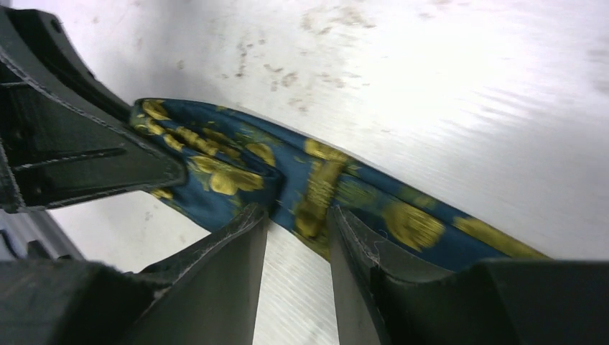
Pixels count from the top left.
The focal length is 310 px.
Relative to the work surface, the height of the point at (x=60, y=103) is 0.085 metres.
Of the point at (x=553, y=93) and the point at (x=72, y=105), the point at (x=72, y=105) is higher.
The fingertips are 0.028 metres off the work surface.
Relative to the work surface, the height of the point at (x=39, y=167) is 0.090 metres.
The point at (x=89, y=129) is 0.073 metres above the work surface.
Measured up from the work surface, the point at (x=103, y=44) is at 0.000 metres.
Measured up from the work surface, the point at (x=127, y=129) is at 0.059 metres.
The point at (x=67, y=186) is 0.079 metres above the work surface.
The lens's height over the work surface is 0.150 metres.
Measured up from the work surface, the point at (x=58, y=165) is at 0.083 metres.
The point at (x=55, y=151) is 0.083 metres above the work surface.
